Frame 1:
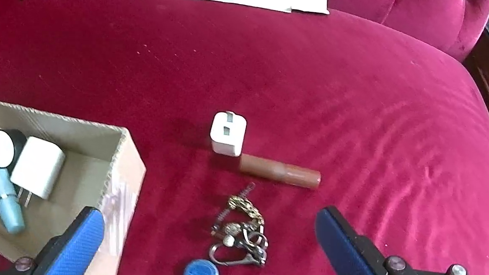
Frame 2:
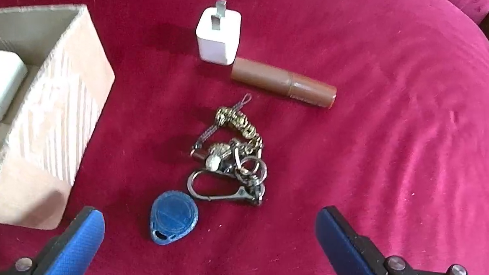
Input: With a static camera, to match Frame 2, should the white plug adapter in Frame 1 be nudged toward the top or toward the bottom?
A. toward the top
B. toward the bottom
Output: A.
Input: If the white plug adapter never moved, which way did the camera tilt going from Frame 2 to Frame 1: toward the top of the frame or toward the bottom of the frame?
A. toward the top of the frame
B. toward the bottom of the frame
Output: A.
